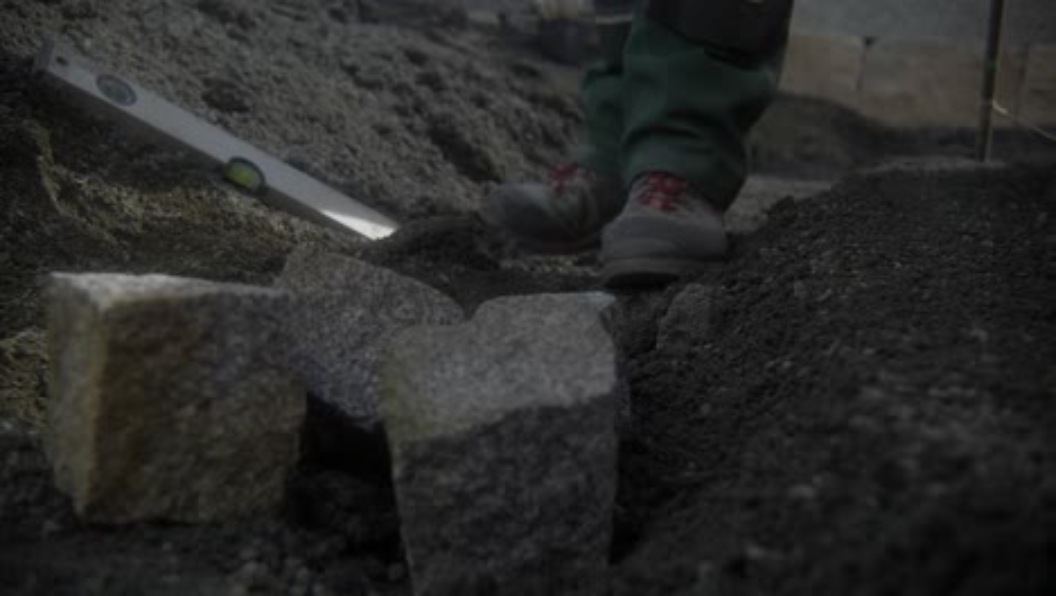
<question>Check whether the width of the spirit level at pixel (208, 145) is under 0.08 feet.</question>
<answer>no</answer>
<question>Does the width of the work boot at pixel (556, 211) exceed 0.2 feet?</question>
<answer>yes</answer>
